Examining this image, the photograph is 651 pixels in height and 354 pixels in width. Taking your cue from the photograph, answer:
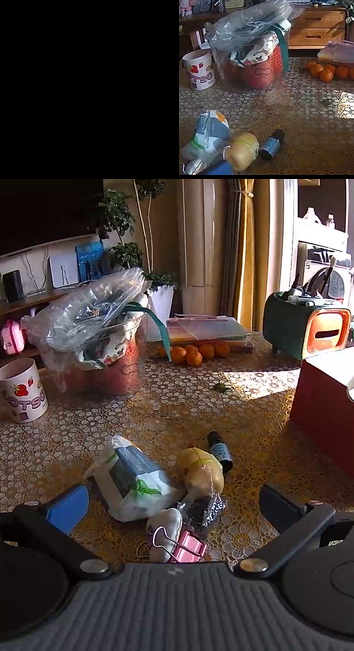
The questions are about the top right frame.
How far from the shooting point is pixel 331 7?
5.356 ft

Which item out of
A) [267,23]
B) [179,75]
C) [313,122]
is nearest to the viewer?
[313,122]

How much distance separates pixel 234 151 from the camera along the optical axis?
1.061ft

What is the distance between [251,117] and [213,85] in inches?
8.30

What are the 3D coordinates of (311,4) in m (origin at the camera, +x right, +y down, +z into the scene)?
(0.350, -0.703, 1.777)

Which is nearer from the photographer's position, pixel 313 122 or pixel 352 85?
pixel 313 122

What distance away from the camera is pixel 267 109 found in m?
0.497

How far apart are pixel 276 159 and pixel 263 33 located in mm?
309

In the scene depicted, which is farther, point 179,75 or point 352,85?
point 179,75

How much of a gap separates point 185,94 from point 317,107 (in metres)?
0.367

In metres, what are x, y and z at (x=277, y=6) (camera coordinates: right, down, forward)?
(0.021, -0.200, 0.534)

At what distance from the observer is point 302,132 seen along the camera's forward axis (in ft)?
1.354

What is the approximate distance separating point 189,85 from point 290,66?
1.024ft

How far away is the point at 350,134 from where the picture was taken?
1.268ft

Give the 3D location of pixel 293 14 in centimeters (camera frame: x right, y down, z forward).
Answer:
(6.6, -19.3, 56.7)

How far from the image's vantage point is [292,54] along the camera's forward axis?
184.9cm

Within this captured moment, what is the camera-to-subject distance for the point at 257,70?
0.542 meters

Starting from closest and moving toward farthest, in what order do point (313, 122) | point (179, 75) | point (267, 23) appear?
point (313, 122), point (267, 23), point (179, 75)

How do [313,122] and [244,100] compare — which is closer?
[313,122]

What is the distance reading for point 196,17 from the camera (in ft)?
6.421

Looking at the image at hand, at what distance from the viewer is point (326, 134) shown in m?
0.397

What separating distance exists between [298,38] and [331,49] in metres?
1.162

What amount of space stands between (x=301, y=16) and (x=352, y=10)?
15.75 inches
